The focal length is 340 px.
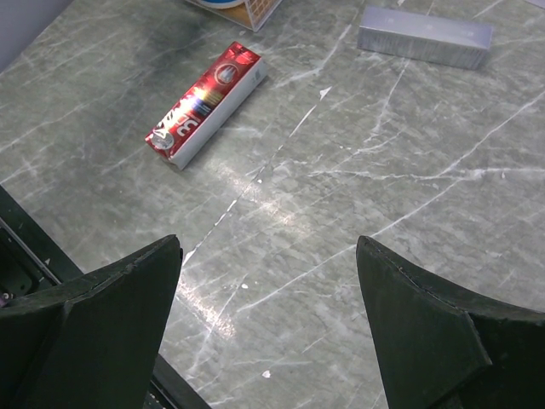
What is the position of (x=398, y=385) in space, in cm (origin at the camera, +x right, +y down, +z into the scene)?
(3.4, 5.2, 9.5)

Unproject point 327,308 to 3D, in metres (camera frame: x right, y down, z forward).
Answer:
(0.059, 0.129, 0.408)

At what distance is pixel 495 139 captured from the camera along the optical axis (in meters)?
0.44

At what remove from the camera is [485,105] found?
0.45 metres

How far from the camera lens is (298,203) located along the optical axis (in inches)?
17.70

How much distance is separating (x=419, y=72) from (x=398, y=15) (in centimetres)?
8.2

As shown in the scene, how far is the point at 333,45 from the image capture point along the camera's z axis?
50.9 cm

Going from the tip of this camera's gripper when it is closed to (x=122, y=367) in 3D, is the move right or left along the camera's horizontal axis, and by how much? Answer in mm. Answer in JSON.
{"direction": "left", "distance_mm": 40}

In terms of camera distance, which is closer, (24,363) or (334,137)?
(24,363)

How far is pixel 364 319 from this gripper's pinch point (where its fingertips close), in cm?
29.8

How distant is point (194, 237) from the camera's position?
457 millimetres

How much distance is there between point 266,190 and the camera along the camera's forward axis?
1.512 feet

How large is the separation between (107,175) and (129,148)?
5.1 centimetres

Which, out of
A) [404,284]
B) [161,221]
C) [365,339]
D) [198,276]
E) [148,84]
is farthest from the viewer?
[148,84]

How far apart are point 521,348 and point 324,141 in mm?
435

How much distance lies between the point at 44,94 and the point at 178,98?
0.25m

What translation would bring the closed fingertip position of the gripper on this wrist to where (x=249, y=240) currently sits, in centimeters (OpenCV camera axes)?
(-3.4, 3.2, 29.6)

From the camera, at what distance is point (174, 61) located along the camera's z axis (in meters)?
0.54

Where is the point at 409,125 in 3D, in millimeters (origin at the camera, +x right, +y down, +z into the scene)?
(179, -106, 457)

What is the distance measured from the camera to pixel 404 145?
451 millimetres

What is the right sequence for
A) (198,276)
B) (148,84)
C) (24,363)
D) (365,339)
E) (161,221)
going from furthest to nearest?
(148,84), (161,221), (198,276), (365,339), (24,363)

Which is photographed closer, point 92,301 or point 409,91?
point 92,301

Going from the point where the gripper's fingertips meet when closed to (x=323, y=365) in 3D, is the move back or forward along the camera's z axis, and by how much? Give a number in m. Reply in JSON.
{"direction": "forward", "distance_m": 0.243}

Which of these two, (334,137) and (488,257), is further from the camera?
(334,137)

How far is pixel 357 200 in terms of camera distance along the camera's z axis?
440mm

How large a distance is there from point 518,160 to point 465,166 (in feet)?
0.21

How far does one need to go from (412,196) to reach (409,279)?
0.37 m
